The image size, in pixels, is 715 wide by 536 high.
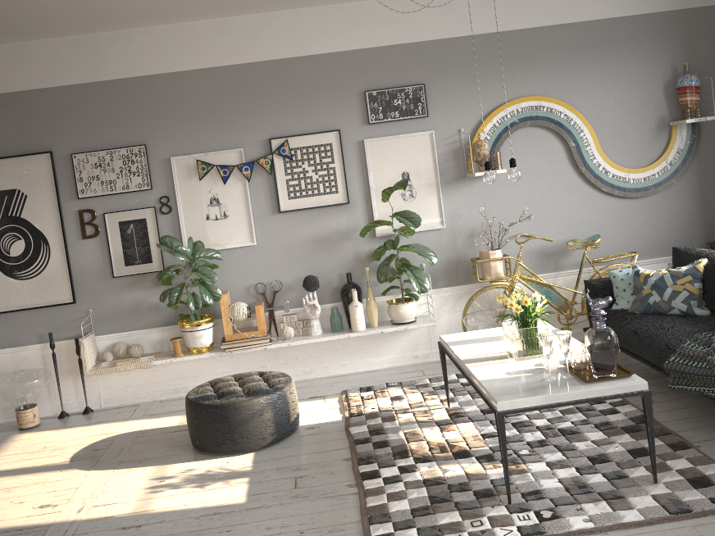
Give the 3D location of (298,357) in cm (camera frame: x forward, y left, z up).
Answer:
(604, 49, -74)

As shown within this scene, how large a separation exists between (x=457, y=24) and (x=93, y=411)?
430cm

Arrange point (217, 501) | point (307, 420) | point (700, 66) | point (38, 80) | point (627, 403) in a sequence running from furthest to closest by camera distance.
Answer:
point (700, 66), point (38, 80), point (307, 420), point (627, 403), point (217, 501)

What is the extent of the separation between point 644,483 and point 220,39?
433 cm

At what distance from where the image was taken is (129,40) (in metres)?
5.64

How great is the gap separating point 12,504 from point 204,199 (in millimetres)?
2598

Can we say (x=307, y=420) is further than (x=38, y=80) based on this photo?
No

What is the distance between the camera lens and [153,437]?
16.7 ft

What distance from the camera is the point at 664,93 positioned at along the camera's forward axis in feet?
19.7

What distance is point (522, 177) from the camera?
600cm

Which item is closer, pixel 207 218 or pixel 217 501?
pixel 217 501

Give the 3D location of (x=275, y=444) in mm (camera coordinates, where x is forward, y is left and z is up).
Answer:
(4652, 522, -1114)

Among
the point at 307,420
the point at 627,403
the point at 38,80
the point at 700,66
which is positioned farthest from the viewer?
the point at 700,66

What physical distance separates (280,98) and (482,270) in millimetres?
2138

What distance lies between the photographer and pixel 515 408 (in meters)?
3.39

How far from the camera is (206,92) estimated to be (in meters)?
5.73

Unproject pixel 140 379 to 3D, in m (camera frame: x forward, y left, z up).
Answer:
(5.97, 1.78, -0.91)

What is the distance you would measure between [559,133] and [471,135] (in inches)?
28.4

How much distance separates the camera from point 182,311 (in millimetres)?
5929

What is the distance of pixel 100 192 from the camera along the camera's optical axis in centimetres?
574

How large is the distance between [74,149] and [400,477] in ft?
12.1

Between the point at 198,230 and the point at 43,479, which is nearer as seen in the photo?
the point at 43,479

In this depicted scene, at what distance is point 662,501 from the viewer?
330cm
